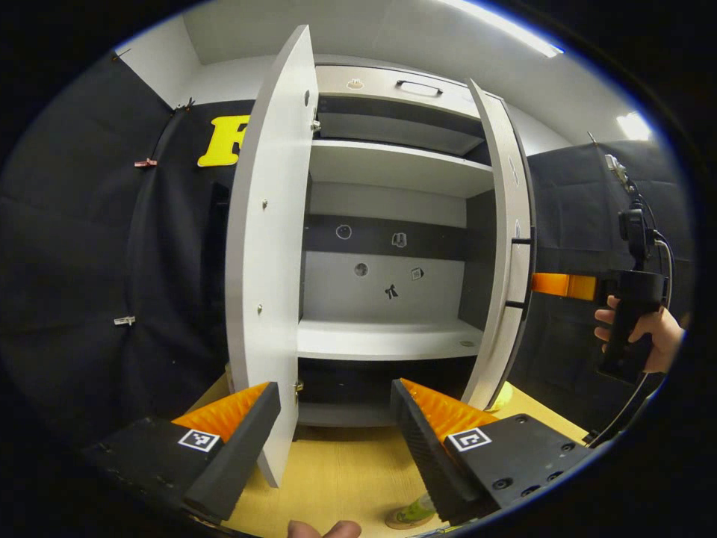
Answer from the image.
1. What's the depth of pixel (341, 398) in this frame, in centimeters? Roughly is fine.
53 centimeters
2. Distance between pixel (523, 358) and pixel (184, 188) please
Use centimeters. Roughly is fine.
193 centimeters
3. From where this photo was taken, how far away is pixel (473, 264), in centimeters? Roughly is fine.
67 centimeters
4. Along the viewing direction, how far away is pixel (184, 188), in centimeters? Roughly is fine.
75 centimeters
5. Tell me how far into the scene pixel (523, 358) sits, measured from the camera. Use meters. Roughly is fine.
1.02 meters
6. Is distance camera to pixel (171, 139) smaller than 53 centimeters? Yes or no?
No
